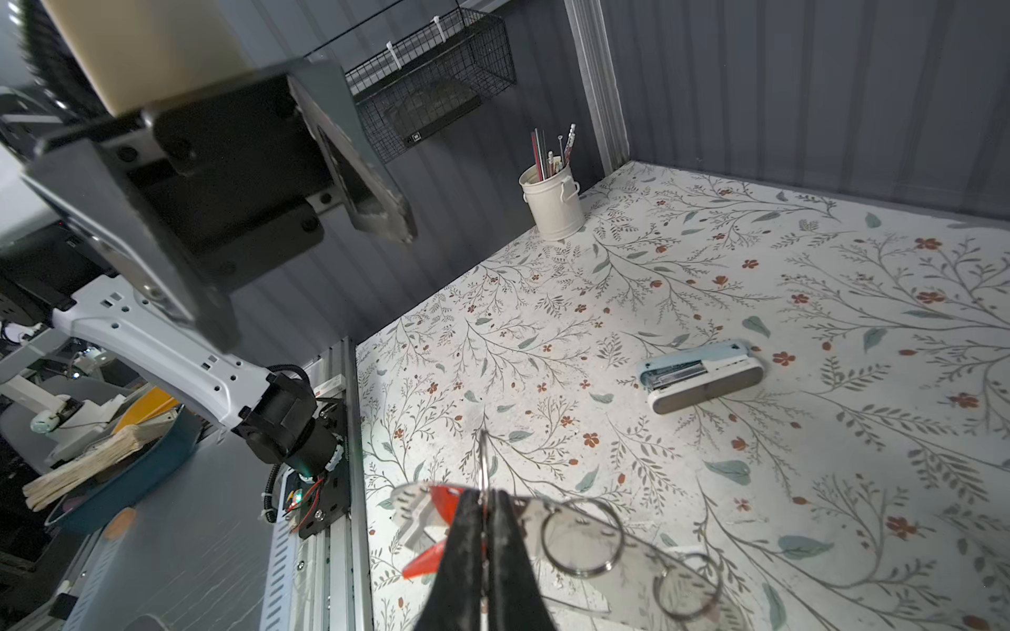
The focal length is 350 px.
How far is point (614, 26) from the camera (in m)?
0.666
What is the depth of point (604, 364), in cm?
43.4
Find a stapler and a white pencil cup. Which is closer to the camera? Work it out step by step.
Stapler: at (685, 377), depth ≈ 34.8 cm
White pencil cup: at (552, 195), depth ≈ 63.0 cm
Depths: 34.8 < 63.0
Closer to the camera: stapler
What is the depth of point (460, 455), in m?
0.435
